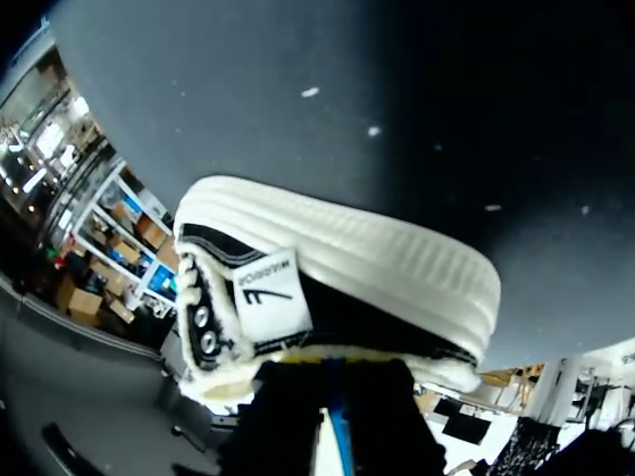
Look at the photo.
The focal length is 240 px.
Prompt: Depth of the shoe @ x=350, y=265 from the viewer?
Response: 91 mm

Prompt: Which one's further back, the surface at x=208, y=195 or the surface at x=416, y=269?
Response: the surface at x=208, y=195

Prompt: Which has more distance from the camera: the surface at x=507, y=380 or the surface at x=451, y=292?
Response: the surface at x=507, y=380

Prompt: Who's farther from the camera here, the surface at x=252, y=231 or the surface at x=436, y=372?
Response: the surface at x=252, y=231

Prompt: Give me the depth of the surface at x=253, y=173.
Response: 124 mm

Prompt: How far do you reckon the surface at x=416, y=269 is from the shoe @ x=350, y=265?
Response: 25 mm

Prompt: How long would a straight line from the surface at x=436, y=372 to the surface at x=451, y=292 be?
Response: 30 mm

